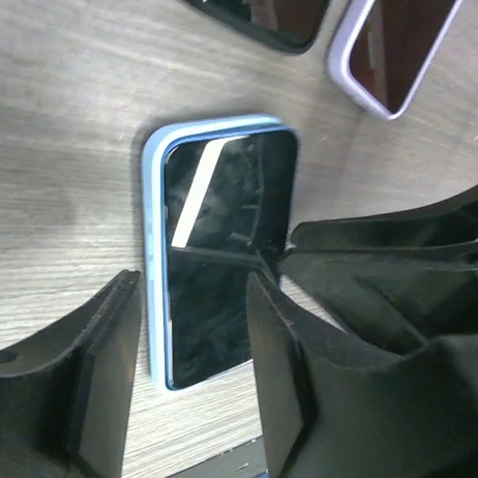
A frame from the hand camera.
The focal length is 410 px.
**Question:** Estimate how far the black phone seen at (278,12) sits to the left or right of the gripper tips. Use millimeters.
**Answer:** right by 35 millimeters

**Question:** How far must you still advance to be level with the black phone seen at (278,12)? Use millimeters.
**Answer:** 94 millimeters

